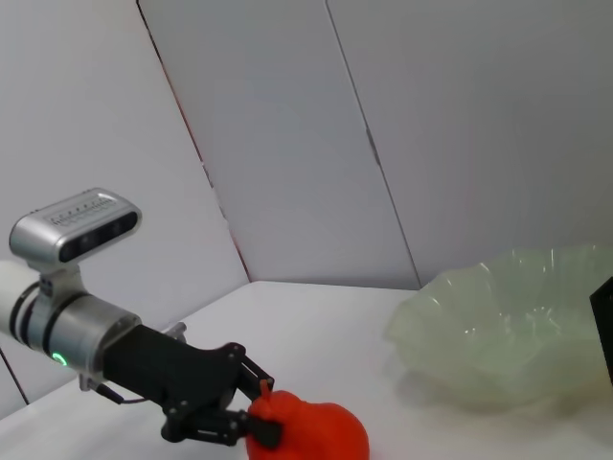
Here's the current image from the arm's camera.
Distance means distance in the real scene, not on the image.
The segment joining point (408, 80) and point (535, 88) has a length of fourteen centimetres.
The camera is separated from point (112, 337) by forty-five centimetres.
The distance between the camera and point (535, 88) comes out to fifty-three centimetres.
Point (86, 435) lies at roughly sixty-six centimetres from the camera.
